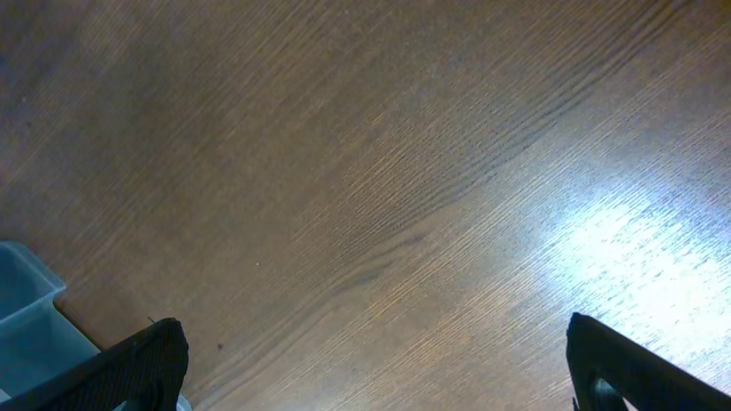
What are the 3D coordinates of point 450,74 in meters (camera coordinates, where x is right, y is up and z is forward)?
(0.068, 0.100, 0.286)

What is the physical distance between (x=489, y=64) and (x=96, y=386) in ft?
0.973

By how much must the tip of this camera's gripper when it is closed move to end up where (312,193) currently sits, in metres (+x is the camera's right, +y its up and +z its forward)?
(-0.041, 0.044, 0.215)

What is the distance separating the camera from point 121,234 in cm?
32.6

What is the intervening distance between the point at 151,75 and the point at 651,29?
0.388 meters

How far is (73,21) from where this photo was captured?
296 mm

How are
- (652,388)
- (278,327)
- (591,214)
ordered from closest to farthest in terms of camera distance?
(652,388) → (591,214) → (278,327)

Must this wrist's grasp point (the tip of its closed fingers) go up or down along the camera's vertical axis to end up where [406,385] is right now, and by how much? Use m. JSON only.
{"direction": "down", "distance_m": 0.130}

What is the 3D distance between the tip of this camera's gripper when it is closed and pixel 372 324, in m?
0.244

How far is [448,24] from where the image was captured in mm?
280

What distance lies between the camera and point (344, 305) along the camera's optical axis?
1.068 ft

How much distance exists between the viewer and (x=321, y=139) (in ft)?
0.988

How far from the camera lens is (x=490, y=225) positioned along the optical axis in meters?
0.305

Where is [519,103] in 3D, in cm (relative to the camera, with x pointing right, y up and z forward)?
(12.2, 7.8, 28.7)

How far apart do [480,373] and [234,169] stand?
0.917 feet

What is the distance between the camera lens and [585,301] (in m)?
0.312

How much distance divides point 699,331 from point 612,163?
0.167 meters

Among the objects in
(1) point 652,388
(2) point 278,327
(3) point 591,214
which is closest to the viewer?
(1) point 652,388

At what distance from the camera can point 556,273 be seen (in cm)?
30.9

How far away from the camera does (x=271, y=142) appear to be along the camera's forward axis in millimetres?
304

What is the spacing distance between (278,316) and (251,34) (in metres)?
0.238

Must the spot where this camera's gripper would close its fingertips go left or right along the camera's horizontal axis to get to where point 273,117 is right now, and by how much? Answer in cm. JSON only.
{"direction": "left", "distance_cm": 7.2}

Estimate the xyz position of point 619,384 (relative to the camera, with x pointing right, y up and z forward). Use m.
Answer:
(0.052, -0.037, 0.074)

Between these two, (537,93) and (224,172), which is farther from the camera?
(224,172)

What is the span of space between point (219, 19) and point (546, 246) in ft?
1.050

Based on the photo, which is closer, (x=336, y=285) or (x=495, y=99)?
(x=495, y=99)
